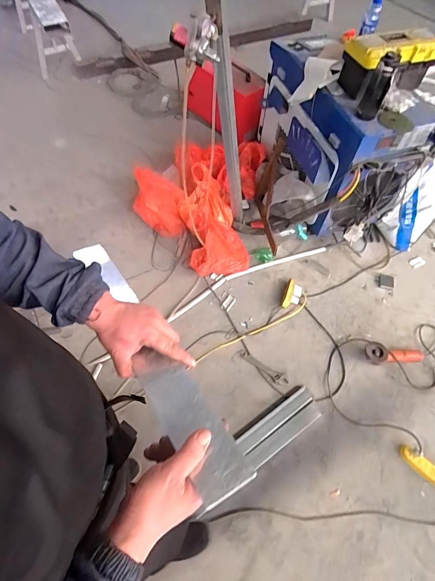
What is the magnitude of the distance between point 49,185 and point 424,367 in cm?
230.6

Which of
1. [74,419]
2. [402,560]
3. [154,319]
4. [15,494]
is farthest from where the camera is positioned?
[402,560]

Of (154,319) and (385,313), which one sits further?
(385,313)

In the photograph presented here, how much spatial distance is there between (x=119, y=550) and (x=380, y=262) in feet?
5.840

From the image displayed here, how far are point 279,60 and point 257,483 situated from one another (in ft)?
6.075

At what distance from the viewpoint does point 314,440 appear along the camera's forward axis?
1.368 metres

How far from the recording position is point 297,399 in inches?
55.62

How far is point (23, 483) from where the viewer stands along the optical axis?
246 millimetres

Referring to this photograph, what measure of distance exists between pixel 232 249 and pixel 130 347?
4.137 ft

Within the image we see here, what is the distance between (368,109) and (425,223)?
2.465ft

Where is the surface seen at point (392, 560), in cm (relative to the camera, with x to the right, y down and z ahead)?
(61.4, 94.6, 116.6)

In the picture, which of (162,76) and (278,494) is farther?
(162,76)

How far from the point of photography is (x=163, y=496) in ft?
1.180

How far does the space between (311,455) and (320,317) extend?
614 millimetres

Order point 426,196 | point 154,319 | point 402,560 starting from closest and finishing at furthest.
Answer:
point 154,319 < point 402,560 < point 426,196

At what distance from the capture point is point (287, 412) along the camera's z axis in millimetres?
1386

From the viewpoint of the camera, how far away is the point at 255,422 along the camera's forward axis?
54.47 inches

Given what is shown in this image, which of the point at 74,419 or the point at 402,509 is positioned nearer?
the point at 74,419

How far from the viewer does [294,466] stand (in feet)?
4.362

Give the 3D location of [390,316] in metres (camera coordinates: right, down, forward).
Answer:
(0.856, 0.130, 1.646)

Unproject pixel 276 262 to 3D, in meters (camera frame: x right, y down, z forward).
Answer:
(0.310, -0.145, 1.743)

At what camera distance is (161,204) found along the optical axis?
1696 mm

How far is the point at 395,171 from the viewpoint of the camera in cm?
141.5
